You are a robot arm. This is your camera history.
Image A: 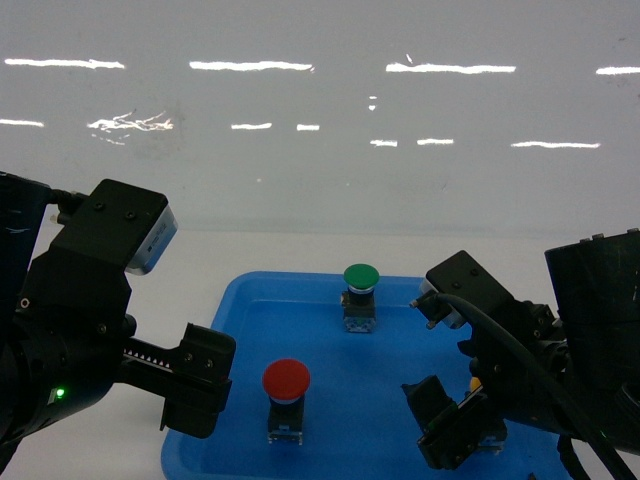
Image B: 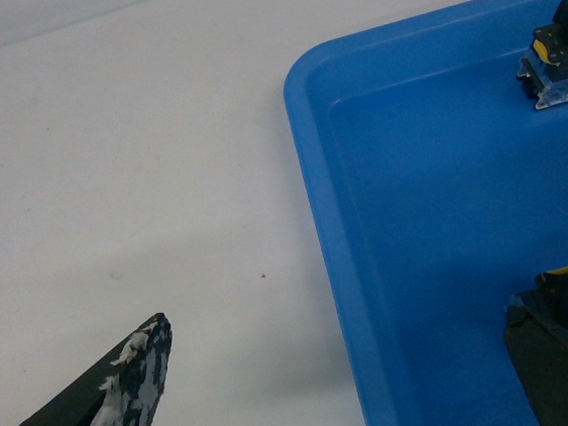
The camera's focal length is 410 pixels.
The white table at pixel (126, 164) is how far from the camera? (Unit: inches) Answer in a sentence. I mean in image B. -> The white table at pixel (126, 164) appears at a camera distance of 11.2 in.
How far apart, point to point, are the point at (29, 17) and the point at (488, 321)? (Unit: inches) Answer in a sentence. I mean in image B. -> The distance of the point at (29, 17) from the point at (488, 321) is about 17.2 in.
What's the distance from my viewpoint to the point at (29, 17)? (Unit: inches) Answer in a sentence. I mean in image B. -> The camera sees the point at (29, 17) at a depth of 15.0 in.
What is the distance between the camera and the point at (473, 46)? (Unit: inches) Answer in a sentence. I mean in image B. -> The point at (473, 46) appears at a camera distance of 9.8 in.
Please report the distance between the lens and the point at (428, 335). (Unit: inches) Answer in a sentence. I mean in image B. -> The image puts the point at (428, 335) at a depth of 7.7 in.
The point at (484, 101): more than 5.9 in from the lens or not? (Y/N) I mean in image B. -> Y.
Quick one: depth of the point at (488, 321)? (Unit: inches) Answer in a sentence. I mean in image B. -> The distance from the camera to the point at (488, 321) comes out to 7.6 in.
